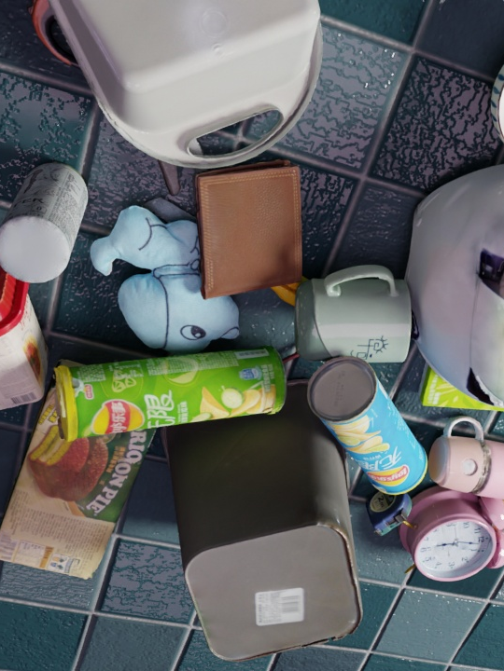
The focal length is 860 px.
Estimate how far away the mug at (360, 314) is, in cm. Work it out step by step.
Edge pixels: (295, 314), (411, 314)
Real size across the line of sight ~ 11.3 cm
Size in the image = 411 - 295 = 116 px
Distance from the camera = focal length * real size / size in the image = 860 * 11.3 / 116 = 83.8 cm
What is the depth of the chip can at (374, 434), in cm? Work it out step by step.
Edge pixels: (325, 362), (407, 492)
Real size across the line of sight ~ 15.9 cm
Size in the image = sqrt((407 - 325)**2 + (492 - 362)**2) = 154 px
Distance from the camera = focal length * real size / size in the image = 860 * 15.9 / 154 = 88.8 cm
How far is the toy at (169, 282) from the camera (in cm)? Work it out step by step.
Edge pixels: (126, 207), (198, 351)
Real size across the line of sight ~ 15.7 cm
Size in the image = sqrt((198 - 126)**2 + (351 - 207)**2) = 161 px
Distance from the camera = focal length * real size / size in the image = 860 * 15.7 / 161 = 83.9 cm
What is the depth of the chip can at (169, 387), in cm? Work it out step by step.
Edge pixels: (57, 403), (286, 381)
Real size across the line of sight ~ 22.4 cm
Size in the image = sqrt((286 - 57)**2 + (403 - 381)**2) = 230 px
Distance from the camera = focal length * real size / size in the image = 860 * 22.4 / 230 = 83.8 cm
